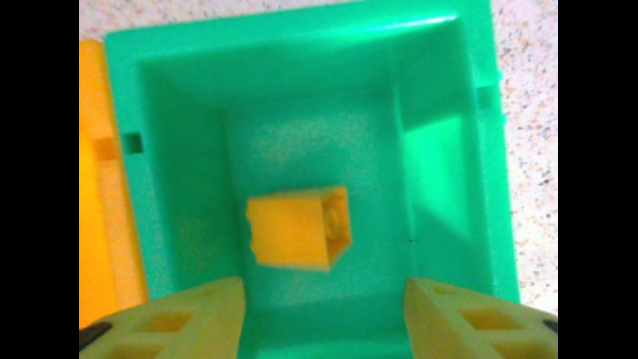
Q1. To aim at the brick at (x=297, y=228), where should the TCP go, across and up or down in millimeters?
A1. Left: 11 mm, up: 4 mm.

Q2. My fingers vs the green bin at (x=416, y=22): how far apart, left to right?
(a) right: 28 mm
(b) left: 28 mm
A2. a

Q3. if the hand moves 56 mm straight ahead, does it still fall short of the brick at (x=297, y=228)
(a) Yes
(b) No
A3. b

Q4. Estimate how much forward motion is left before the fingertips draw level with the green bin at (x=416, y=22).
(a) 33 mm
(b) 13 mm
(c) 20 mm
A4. a

